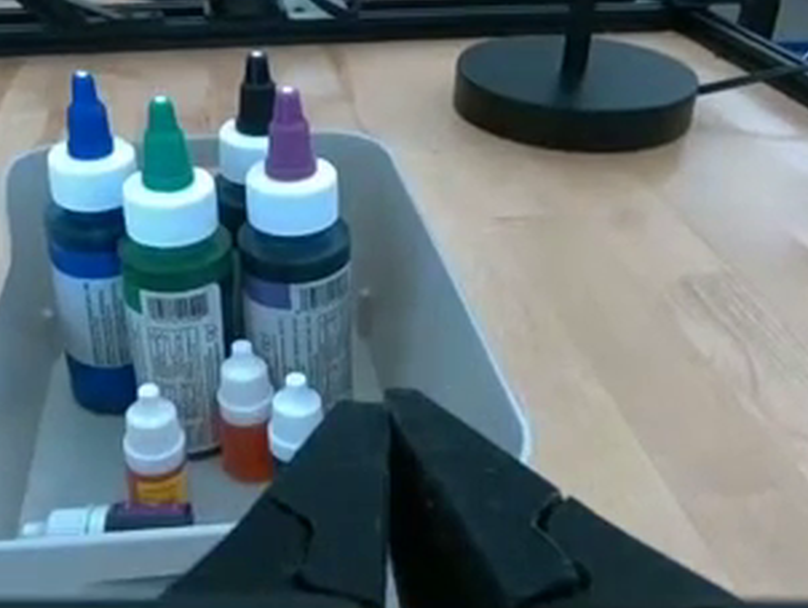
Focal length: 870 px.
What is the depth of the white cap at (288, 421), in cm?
26.6
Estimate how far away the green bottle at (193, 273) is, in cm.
25.6
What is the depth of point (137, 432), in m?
0.25
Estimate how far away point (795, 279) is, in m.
0.39
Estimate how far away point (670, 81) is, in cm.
54.2
